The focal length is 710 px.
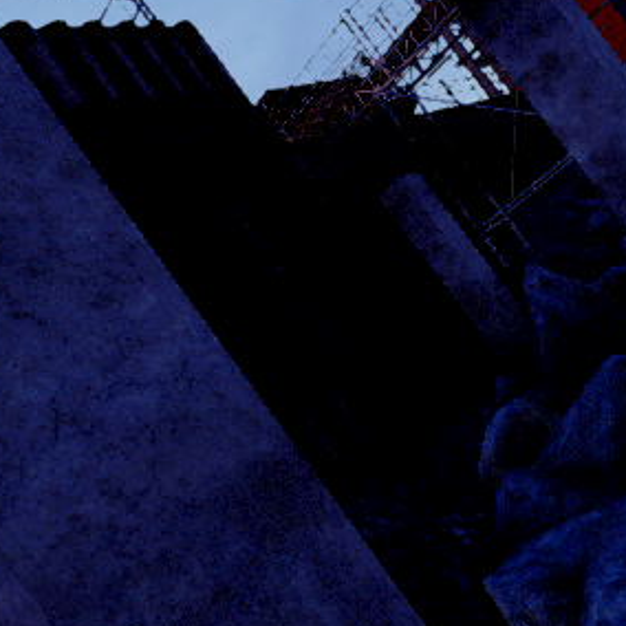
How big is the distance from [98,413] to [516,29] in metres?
4.90

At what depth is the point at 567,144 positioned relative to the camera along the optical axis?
5280mm

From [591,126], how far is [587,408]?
218 cm

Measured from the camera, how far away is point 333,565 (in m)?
1.57

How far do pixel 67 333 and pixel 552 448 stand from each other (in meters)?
4.69

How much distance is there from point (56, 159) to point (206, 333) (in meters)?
0.52

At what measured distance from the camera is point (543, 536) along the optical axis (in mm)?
3543

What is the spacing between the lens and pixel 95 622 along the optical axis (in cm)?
127

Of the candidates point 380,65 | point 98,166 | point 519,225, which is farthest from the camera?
point 519,225

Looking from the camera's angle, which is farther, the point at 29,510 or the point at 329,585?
the point at 329,585

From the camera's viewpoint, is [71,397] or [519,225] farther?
[519,225]

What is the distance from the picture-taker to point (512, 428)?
5.97m

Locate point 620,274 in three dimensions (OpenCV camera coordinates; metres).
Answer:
(3.75, -0.47, 8.05)

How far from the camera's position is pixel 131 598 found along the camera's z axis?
1323 millimetres

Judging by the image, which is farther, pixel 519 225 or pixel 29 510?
pixel 519 225

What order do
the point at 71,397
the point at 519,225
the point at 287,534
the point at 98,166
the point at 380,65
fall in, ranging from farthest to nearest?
the point at 519,225 → the point at 380,65 → the point at 98,166 → the point at 287,534 → the point at 71,397

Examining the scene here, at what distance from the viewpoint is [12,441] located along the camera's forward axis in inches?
53.3

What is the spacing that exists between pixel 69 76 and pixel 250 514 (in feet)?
27.3

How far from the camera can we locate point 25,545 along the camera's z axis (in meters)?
1.28

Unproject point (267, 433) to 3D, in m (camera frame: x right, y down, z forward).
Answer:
(-0.09, 0.27, 1.65)

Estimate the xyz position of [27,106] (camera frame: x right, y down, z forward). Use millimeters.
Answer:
(-643, -484, 1754)

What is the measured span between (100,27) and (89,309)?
8.73 meters

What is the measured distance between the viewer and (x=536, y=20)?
5.11 metres
